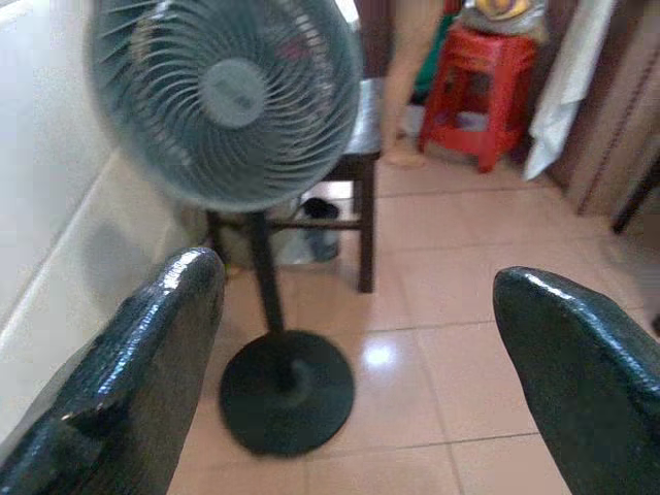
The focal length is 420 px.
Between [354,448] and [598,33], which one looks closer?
[354,448]

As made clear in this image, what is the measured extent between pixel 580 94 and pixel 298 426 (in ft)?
3.849

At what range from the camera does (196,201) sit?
41.9 cm

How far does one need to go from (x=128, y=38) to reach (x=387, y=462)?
788 millimetres

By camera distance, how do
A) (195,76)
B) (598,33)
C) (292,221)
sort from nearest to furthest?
(195,76)
(292,221)
(598,33)

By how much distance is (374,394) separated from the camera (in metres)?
0.884

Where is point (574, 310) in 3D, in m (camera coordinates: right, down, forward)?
(0.043, 0.011, 0.074)

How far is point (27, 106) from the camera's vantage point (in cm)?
47.2

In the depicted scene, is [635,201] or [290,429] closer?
[290,429]

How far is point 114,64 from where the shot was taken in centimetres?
36.4

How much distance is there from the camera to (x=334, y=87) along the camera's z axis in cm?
40.3

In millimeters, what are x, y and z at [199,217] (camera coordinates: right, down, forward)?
(-321, -74, 1011)

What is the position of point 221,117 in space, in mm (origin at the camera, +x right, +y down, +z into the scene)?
(-102, -119, 382)

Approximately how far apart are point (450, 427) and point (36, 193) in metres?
0.800

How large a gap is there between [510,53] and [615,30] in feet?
0.868

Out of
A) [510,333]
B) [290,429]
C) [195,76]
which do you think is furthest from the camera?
[290,429]

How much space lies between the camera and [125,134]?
1.262 feet

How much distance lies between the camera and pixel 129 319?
6.9 centimetres

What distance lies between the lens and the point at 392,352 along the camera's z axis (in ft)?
3.113

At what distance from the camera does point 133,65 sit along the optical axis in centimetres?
37.0

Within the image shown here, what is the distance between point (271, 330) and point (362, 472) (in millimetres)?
323

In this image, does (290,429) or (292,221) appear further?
(292,221)

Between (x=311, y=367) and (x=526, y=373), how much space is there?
842 millimetres
